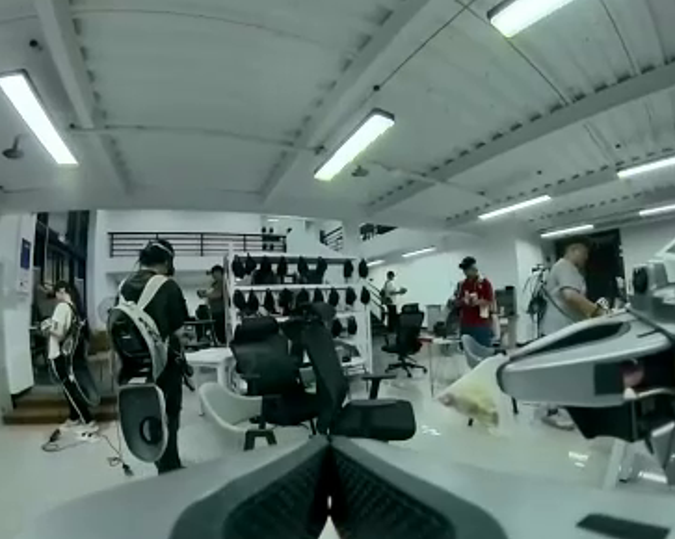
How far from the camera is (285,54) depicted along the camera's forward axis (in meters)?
1.70

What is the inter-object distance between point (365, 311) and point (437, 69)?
119.32 inches

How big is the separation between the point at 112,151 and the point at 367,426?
3.31m

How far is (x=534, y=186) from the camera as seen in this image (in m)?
3.93

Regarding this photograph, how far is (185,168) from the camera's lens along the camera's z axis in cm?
301.1

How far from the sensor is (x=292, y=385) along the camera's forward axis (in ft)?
6.81

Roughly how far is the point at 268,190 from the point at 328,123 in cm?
158.9

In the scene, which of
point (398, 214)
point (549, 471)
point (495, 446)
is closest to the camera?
point (549, 471)

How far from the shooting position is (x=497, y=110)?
2.32 meters

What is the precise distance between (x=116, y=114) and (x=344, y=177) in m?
2.67

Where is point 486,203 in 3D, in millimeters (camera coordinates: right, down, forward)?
(2565, -1172, 4553)

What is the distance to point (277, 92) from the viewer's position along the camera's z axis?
2.07m

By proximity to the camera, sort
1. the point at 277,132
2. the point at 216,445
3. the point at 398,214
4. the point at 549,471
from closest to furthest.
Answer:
the point at 549,471 → the point at 216,445 → the point at 277,132 → the point at 398,214

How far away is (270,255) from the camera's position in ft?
11.43

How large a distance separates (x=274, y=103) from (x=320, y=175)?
867 millimetres

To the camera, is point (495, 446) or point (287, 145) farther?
point (287, 145)

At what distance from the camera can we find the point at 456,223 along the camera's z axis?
4792mm

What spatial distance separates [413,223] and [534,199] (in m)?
1.86

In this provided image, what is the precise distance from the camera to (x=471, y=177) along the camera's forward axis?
12.033 ft

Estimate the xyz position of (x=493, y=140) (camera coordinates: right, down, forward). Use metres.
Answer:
(1.732, -1.460, 2.815)

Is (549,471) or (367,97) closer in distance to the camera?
(549,471)

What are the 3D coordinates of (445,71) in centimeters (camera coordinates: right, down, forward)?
(83.9, -154.4, 190.1)

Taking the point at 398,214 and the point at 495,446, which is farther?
the point at 398,214
